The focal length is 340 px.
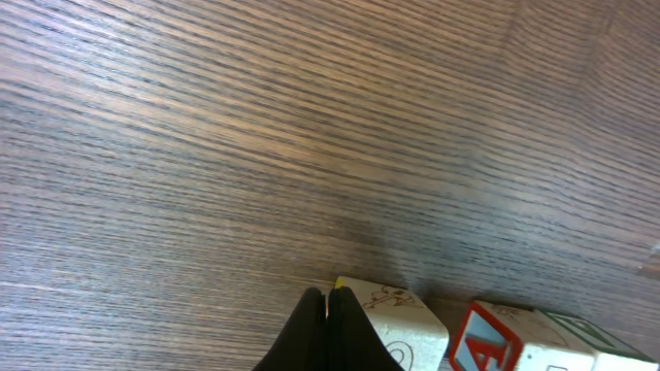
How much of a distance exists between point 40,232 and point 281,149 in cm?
7.9

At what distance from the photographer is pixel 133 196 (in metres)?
0.107

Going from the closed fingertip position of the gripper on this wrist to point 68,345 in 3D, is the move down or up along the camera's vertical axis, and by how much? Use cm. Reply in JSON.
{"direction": "down", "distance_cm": 1.9}

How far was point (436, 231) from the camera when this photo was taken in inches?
5.08

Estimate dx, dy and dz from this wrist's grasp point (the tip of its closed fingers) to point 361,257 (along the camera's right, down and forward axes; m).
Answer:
(0.012, -0.007, 0.029)

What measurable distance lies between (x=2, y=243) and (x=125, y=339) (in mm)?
48

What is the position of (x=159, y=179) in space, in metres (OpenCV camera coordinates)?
(-0.056, -0.002, 0.108)

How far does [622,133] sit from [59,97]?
8.12 inches

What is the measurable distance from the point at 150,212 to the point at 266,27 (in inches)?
2.80

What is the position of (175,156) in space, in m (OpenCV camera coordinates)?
(-0.050, -0.010, 0.108)

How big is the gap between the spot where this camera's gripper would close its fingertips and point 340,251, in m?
0.030

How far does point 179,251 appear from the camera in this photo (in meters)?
0.112

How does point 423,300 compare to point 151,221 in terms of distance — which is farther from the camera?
point 423,300

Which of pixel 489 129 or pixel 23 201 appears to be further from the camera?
pixel 489 129

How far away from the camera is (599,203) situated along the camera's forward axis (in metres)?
0.141

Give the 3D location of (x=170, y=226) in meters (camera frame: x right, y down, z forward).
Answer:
(-0.054, 0.013, 0.111)

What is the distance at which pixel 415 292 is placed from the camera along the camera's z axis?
131 millimetres

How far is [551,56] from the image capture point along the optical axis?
0.126 m

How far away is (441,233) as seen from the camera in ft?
0.425

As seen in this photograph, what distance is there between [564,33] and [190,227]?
6.08 inches

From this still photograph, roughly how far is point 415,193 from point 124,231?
0.330 ft

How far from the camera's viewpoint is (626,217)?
0.475ft

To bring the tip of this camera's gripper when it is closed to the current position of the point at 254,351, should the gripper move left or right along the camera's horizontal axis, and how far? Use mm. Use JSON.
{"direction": "left", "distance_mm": 28}

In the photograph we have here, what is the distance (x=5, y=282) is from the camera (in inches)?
4.10
